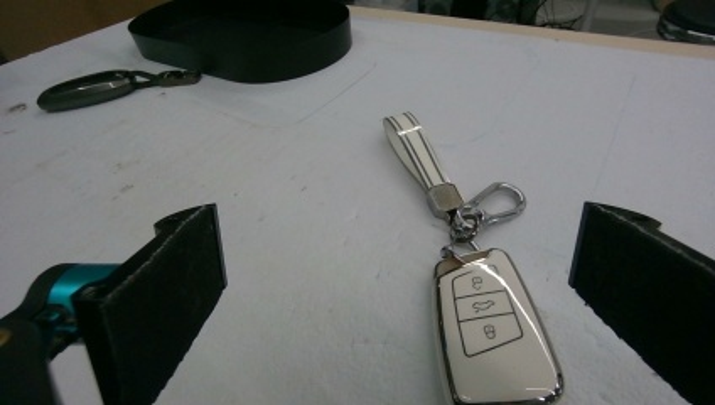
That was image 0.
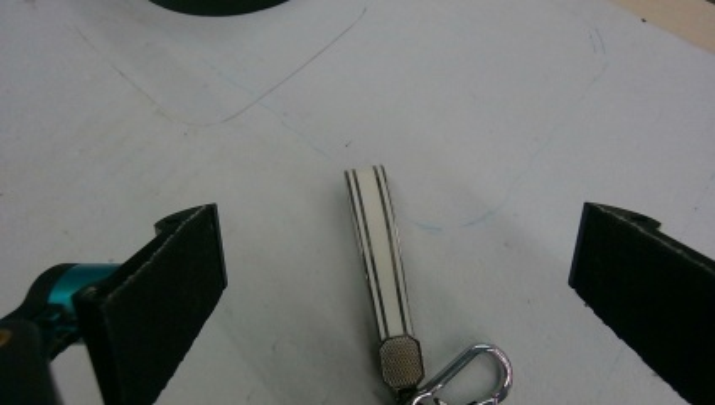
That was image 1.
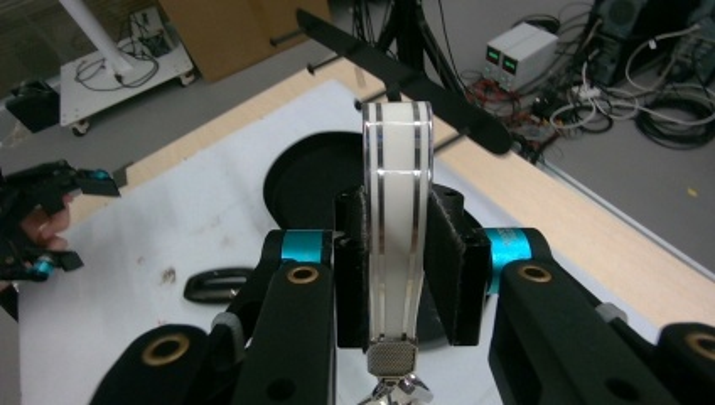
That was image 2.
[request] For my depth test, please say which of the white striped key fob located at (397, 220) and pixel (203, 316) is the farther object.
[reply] pixel (203, 316)
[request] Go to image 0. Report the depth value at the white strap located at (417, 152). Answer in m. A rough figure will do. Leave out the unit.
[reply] 0.22
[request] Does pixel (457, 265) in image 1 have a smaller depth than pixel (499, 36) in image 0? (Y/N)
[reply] Y
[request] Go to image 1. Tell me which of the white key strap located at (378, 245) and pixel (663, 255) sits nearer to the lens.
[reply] pixel (663, 255)
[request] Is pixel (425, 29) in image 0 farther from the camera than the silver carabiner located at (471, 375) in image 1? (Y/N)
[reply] Y
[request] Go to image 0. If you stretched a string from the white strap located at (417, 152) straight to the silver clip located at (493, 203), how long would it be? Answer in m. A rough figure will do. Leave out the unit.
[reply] 0.05
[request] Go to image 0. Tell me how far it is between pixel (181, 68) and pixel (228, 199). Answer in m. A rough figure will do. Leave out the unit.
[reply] 0.24
